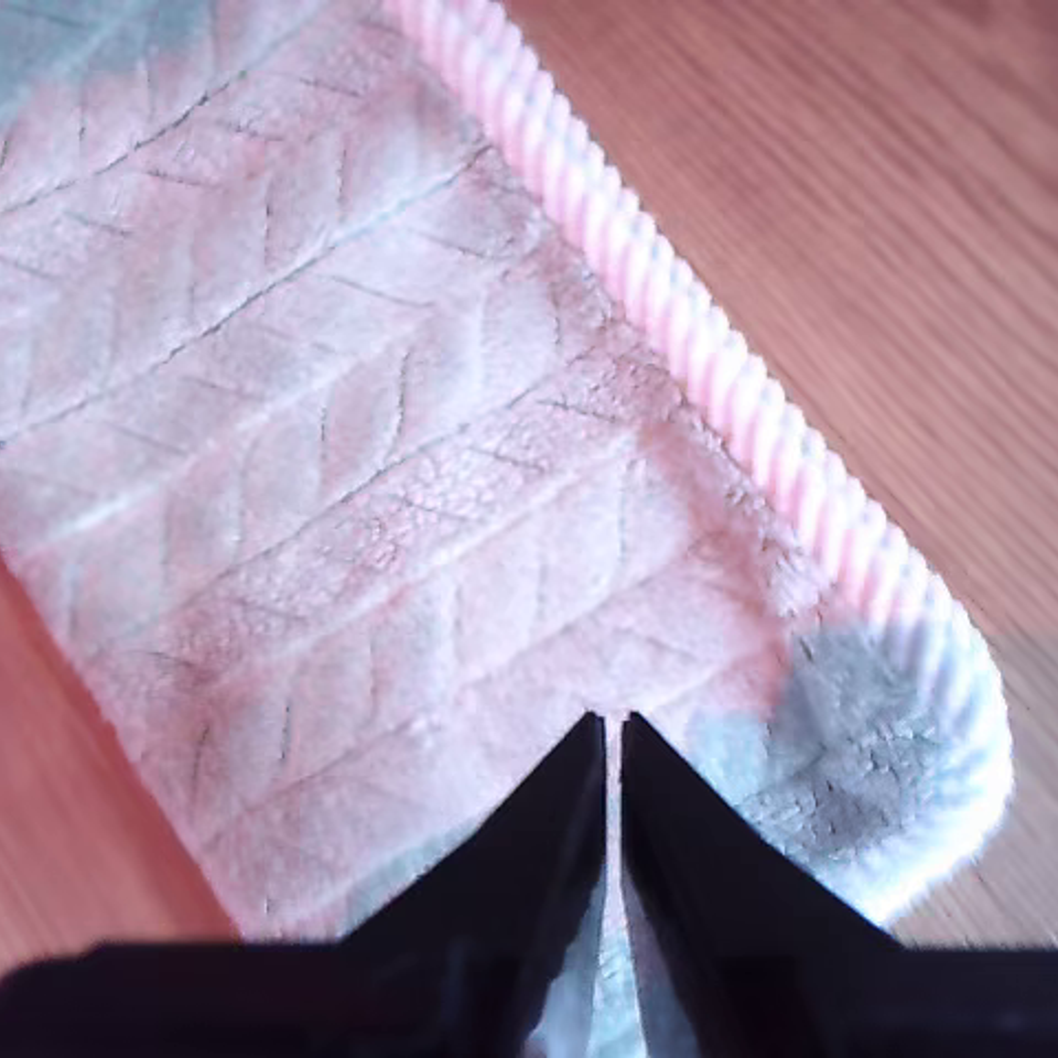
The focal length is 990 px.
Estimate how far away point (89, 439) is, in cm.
19.7
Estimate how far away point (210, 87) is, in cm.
20.2
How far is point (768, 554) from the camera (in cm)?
17.8
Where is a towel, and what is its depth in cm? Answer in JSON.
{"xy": [340, 461], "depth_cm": 19.0}
